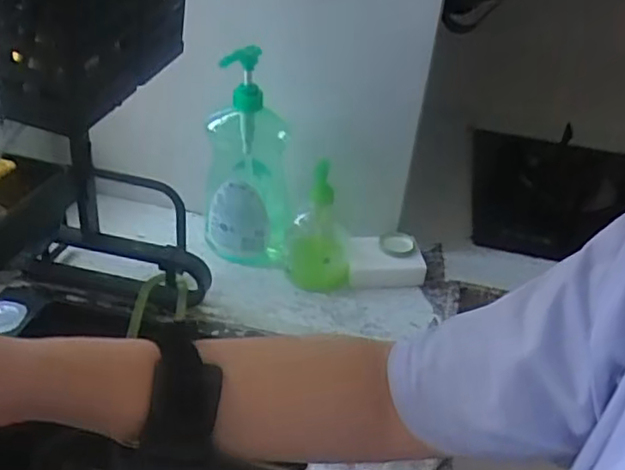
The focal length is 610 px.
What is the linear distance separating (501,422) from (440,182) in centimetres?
123.6

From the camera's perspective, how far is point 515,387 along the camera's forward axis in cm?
29.3

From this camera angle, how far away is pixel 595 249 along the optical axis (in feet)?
0.941

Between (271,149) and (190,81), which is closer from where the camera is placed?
(190,81)

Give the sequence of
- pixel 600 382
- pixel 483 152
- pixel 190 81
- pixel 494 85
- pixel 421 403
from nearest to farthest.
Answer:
pixel 600 382, pixel 421 403, pixel 190 81, pixel 483 152, pixel 494 85

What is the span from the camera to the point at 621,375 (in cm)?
26.5

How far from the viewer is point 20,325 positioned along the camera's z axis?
71.6 cm

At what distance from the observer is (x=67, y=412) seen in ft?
1.063

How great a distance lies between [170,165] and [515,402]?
729 millimetres

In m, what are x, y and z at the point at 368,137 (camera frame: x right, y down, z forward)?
(0.074, -0.129, 0.804)

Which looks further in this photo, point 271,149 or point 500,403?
point 271,149

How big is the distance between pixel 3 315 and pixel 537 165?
906 mm

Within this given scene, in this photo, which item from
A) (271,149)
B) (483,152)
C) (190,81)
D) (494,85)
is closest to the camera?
(190,81)

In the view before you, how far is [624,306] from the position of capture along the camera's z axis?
10.30 inches

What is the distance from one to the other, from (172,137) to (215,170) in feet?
0.309

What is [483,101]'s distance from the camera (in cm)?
138.7

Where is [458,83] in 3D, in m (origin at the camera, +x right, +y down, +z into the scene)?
(0.303, -0.315, 1.269)

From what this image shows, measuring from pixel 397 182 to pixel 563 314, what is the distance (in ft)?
2.145

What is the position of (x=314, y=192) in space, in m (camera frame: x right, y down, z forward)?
(0.003, -0.052, 0.737)

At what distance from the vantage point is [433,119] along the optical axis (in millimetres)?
1295

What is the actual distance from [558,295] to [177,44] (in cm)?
29.6

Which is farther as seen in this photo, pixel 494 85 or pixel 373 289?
pixel 494 85

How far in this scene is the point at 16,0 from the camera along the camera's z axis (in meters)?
0.287
